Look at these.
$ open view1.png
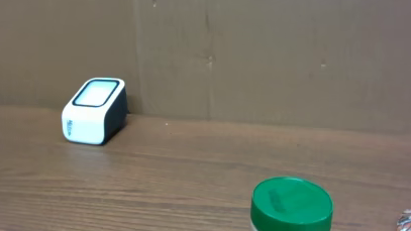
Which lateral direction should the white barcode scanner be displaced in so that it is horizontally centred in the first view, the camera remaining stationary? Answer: right
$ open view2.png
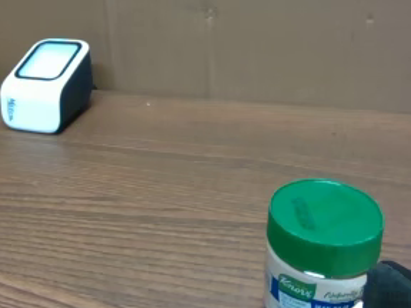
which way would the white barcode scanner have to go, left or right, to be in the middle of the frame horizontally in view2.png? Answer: right
